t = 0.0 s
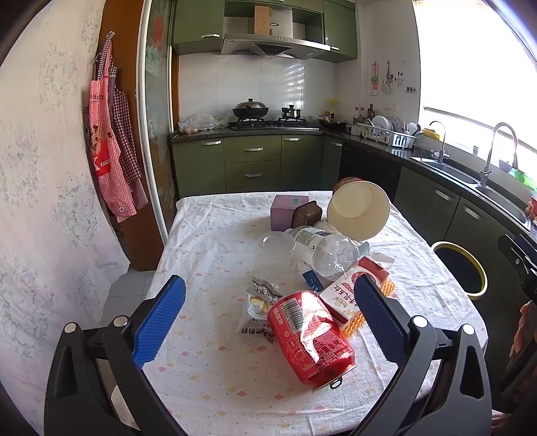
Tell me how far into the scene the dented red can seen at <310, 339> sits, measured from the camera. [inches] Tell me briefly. About 6.9 in from the camera.
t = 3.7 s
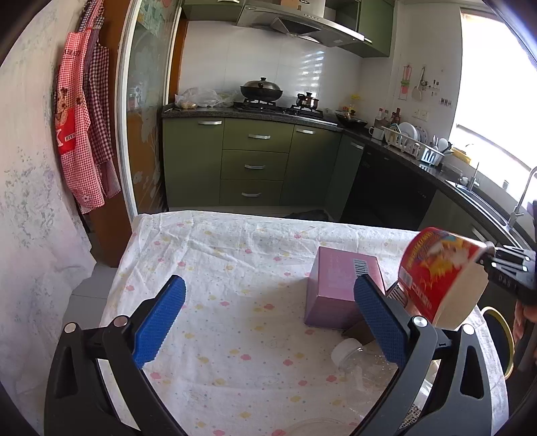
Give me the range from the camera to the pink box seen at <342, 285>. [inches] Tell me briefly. It's roughly 7.3 in from the lens.
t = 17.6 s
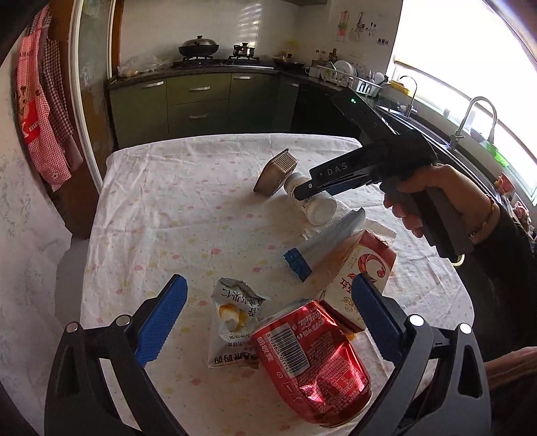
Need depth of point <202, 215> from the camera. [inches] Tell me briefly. Looks like 10.9 in.
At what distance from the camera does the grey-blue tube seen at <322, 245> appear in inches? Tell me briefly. Somewhere near 9.4 in.
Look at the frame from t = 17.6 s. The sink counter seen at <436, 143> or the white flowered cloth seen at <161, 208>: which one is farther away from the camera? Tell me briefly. The sink counter.
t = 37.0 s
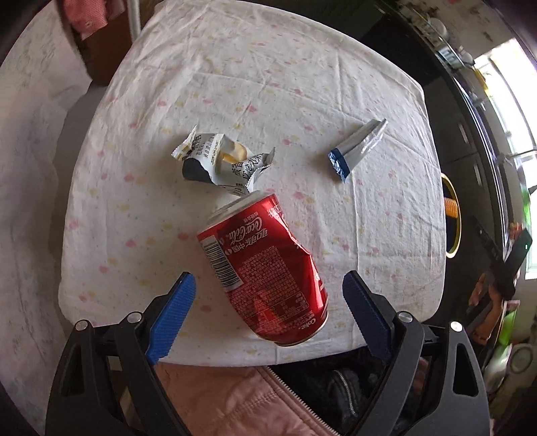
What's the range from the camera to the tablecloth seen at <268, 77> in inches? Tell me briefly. 8.5 in from the camera.
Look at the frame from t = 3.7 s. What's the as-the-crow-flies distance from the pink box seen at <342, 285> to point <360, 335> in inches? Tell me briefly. Best guess: 2.3 in.
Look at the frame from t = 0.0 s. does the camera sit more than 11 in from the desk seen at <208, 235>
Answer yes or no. yes
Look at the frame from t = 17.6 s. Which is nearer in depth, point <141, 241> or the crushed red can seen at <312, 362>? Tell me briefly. That would be the crushed red can seen at <312, 362>.
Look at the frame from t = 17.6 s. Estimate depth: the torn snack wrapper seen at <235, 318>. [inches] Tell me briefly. Its depth is about 6.5 in.
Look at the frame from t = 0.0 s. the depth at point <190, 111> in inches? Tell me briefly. Around 66.7 in.
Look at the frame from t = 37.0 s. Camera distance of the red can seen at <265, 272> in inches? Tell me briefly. 5.2 in.
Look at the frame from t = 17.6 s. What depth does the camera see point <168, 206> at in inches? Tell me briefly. Approximately 11.0 in.
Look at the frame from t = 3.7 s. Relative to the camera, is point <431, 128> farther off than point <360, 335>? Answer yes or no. yes
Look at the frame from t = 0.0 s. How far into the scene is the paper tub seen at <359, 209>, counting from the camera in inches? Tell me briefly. It's 16.4 in away.
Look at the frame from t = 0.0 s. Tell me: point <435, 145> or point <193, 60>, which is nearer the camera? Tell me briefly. point <435, 145>
